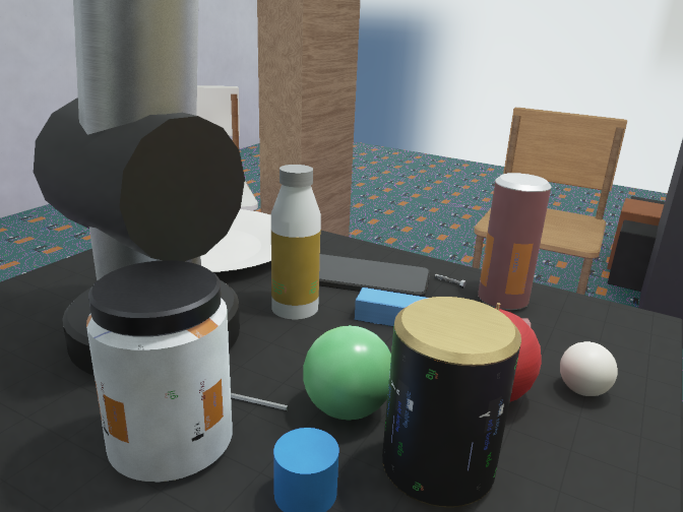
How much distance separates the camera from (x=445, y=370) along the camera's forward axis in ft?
0.983

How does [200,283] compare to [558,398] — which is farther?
[558,398]

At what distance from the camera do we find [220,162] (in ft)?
1.408

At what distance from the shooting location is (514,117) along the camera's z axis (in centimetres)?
222.3

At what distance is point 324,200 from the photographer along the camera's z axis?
8.564ft

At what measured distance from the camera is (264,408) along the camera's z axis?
0.420m

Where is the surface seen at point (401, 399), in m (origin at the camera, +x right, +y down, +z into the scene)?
(0.035, 0.083, 0.326)

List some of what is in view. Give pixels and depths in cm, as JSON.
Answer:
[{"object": "bottle", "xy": [295, 245], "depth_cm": 51.3}, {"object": "ball", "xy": [588, 369], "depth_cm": 42.6}]

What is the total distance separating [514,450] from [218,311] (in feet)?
0.737

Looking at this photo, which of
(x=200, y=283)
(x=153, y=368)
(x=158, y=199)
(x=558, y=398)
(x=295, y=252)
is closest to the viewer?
(x=153, y=368)

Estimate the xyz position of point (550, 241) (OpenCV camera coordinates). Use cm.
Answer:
(73.4, -5.2, 195.8)

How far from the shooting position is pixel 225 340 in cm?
34.7

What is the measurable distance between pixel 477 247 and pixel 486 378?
1.825 m

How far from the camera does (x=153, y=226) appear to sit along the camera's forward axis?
0.399 metres

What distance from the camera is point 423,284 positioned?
606 mm

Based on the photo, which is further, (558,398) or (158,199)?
(558,398)

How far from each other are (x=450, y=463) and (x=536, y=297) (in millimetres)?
330

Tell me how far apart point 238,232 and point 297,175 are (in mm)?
264
